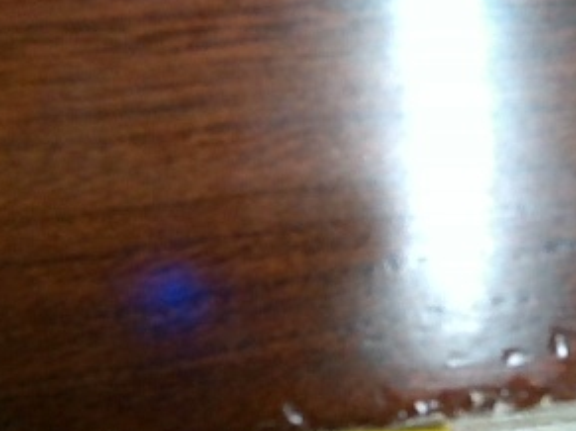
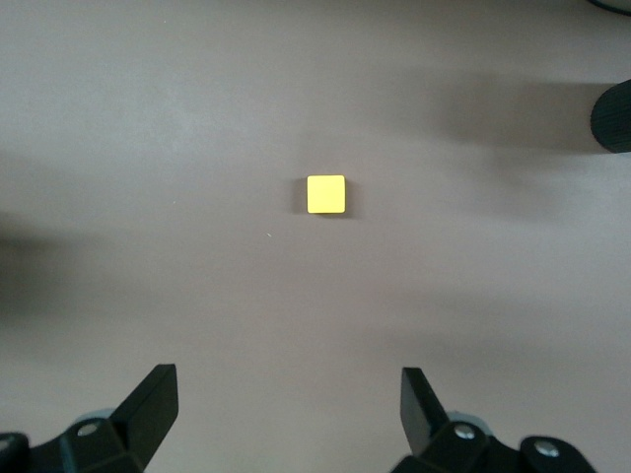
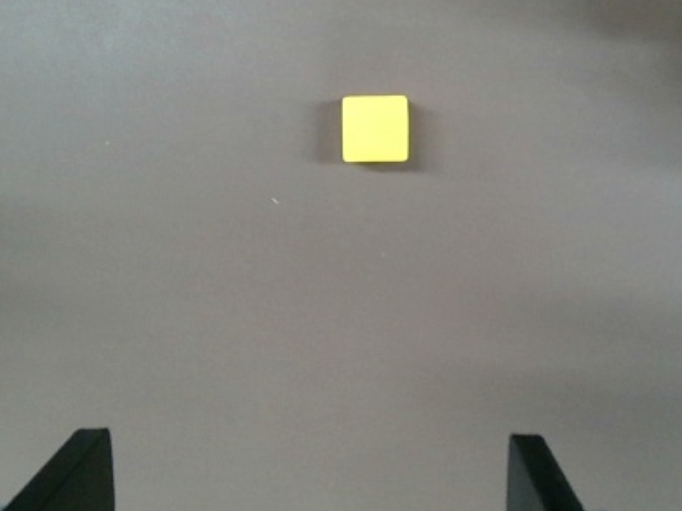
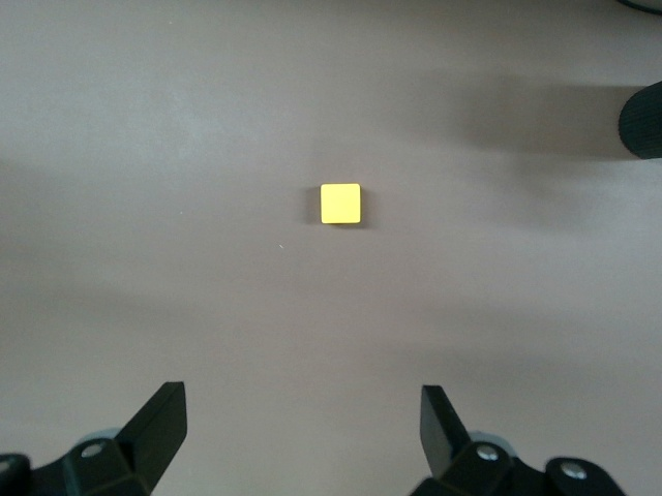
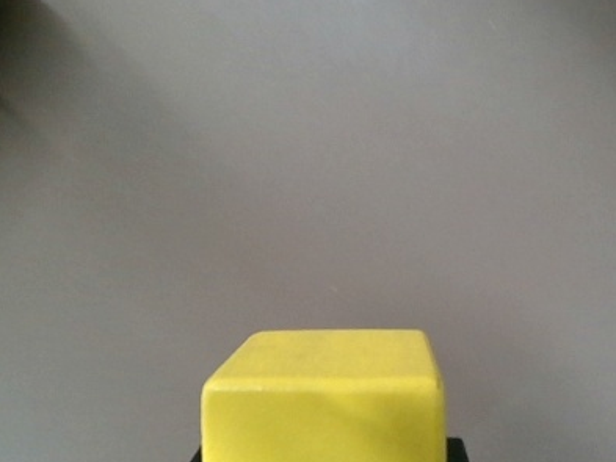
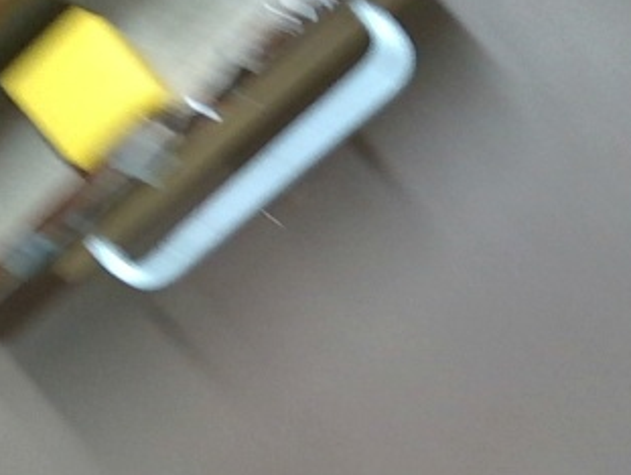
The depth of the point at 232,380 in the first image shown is 8 cm.
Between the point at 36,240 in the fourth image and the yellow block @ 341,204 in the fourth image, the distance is 45 cm.
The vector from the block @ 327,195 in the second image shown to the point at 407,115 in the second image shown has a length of 17 cm.
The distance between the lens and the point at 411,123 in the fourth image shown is 54 cm.
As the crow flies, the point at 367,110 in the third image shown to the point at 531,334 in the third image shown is 24 cm.
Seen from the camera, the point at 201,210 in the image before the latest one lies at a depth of 55 cm.
